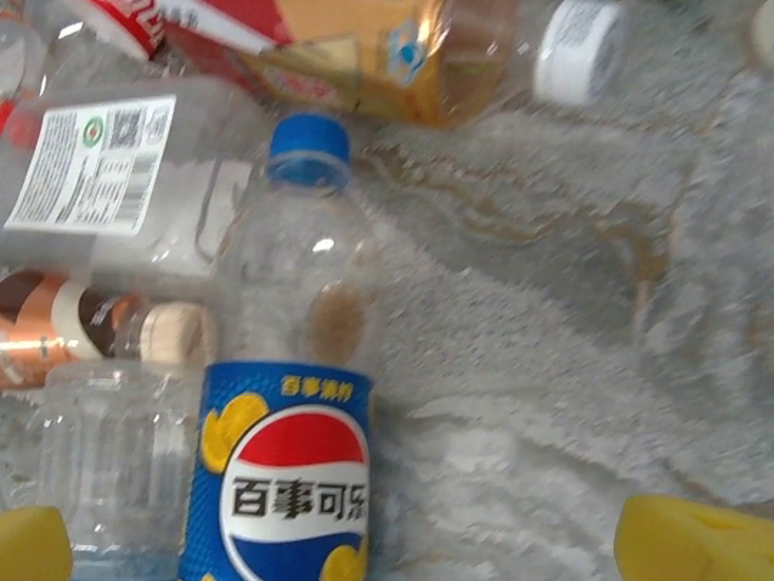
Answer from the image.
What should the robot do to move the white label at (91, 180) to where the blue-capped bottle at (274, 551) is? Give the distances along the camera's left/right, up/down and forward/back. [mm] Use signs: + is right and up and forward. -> +88, -121, -87
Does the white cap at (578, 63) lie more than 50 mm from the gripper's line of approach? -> yes
